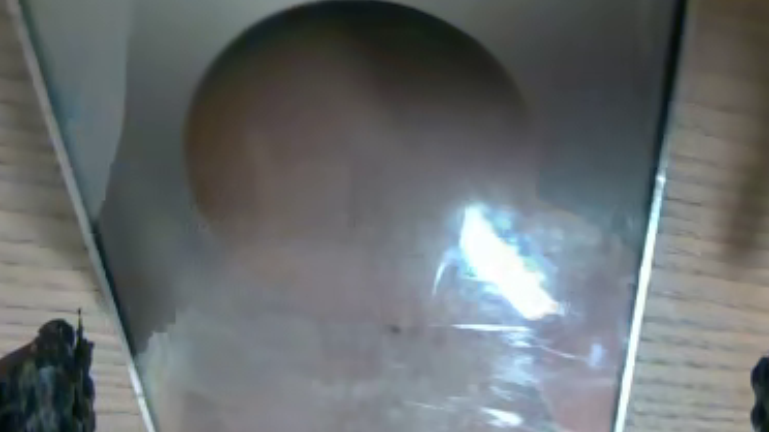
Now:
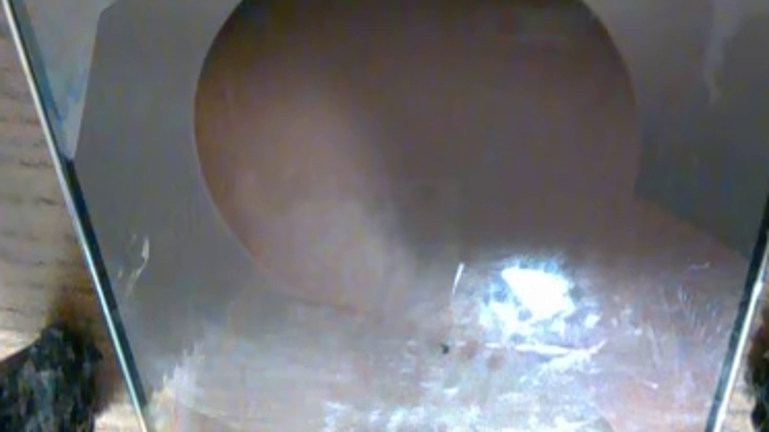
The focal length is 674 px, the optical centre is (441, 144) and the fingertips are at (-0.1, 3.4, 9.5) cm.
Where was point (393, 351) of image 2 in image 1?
[353, 334]
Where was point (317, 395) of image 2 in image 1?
[291, 374]
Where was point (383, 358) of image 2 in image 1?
[344, 341]
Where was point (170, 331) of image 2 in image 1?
[166, 320]
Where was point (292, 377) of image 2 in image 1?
[269, 359]
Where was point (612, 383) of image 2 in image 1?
[535, 354]
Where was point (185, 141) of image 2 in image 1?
[176, 163]
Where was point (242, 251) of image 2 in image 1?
[226, 253]
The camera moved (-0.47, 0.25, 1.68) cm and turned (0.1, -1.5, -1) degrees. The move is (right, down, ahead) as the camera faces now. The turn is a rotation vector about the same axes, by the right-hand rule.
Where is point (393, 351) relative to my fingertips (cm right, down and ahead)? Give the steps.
Same point in image 1: (353, 334)
Lens distortion: small, but the parallax is too slight for a reliable depth
Depth ~ 9.3 cm
Right of the camera = (x - centre x) * depth / focal length = (393 - 441) * 9.3 / 674 = -0.7 cm
Down from the camera = (y - centre y) * depth / focal length = (351 - 144) * 9.3 / 674 = 2.9 cm
Offset = (right, down, depth) - fingertips = (-0.7, 2.9, 9.3) - (-0.1, 3.4, 9.5) = (-0.6, -0.5, -0.2) cm
Would the fingertips close on that exact spot? yes
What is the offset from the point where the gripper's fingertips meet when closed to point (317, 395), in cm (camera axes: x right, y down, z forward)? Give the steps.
Same point in image 1: (291, 374)
Lens distortion: small
Without the rotation = (291, 374) rotated by (-0.1, 1.5, 1) degrees = (305, 372)
Disparity in y = 372 - 395 = -23 px
Pixels from centre = 372 - 144 = 228 px
Depth = (focal length * move down - pixels from centre * move ahead) / disparity = (674 * 0.25 - 228 * 1.68) / (-23) = (168.5 - 383.04) / (-23) = -214.54 / (-23) = 9.3 cm
Right of the camera = (x - centre x) * depth / focal length = (317 - 441) * 9.3 / 674 = -1.7 cm
Down from the camera = (y - centre y) * depth / focal length = (395 - 144) * 9.3 / 674 = 3.5 cm
Offset = (right, down, depth) - fingertips = (-1.7, 3.5, 9.3) - (-0.1, 3.4, 9.5) = (-1.6, 0.1, -0.2) cm
Would the fingertips close on that exact spot? yes
